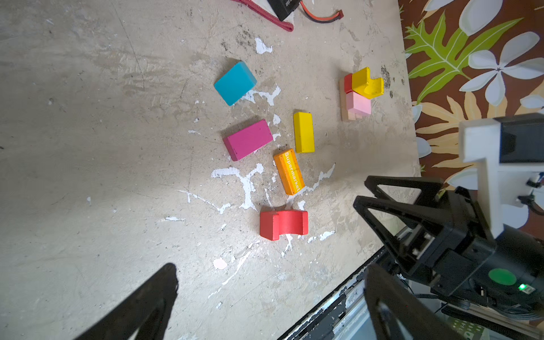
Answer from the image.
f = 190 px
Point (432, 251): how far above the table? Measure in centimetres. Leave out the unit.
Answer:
16.1
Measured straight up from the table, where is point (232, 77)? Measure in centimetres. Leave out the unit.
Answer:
1.8
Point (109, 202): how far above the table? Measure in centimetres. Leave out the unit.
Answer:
0.0
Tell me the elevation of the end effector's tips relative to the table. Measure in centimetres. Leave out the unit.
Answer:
14.2
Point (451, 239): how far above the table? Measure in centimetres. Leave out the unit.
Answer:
17.5
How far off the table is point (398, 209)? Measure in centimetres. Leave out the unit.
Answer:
13.8
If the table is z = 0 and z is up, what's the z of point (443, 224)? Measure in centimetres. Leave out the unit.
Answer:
17.1
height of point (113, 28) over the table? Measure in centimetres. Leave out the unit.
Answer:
0.0
